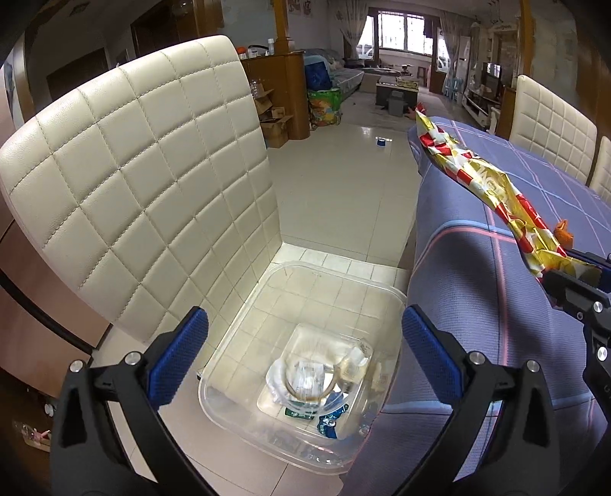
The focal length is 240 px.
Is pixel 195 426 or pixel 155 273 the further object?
pixel 195 426

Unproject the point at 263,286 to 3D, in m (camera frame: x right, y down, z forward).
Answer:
(-0.061, 0.061, 0.340)

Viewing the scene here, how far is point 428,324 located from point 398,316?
0.251 meters

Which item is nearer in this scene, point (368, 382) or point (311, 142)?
point (368, 382)

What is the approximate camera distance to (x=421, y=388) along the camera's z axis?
12.7 centimetres

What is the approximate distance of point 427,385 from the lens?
0.123 meters

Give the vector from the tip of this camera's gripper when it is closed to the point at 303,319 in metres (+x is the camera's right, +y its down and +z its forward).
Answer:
(-0.001, 0.119, 0.336)

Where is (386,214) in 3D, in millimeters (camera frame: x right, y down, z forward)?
(500, -181, 1371)

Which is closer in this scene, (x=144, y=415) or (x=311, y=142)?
(x=144, y=415)

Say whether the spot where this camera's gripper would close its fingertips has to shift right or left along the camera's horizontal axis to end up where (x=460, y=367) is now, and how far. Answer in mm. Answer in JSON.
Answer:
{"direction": "right", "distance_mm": 53}

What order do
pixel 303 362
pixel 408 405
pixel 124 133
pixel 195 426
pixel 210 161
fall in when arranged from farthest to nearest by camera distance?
pixel 195 426
pixel 303 362
pixel 210 161
pixel 124 133
pixel 408 405

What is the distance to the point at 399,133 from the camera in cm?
224.2

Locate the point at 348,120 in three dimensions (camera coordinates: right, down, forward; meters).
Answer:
(0.525, -1.502, 2.532)

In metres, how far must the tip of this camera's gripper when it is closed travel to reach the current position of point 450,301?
0.117

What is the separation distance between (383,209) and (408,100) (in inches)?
90.02

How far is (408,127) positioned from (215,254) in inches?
111.02

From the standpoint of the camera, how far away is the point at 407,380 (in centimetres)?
15.3

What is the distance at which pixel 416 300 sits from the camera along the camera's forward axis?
22.2 cm

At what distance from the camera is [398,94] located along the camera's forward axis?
249.4 cm

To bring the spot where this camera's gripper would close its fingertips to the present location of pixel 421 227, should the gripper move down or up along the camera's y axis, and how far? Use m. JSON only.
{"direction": "up", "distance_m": 0.059}

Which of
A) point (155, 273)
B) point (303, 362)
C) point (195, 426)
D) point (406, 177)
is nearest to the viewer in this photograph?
point (155, 273)

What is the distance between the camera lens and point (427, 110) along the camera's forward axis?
2.986 m

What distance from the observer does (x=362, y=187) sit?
1.570 meters

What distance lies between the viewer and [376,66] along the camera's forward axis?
4.386 m

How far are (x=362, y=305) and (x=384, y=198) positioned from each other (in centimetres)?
125.7

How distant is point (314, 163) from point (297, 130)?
55.3 centimetres

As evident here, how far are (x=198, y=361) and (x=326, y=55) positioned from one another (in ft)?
17.919
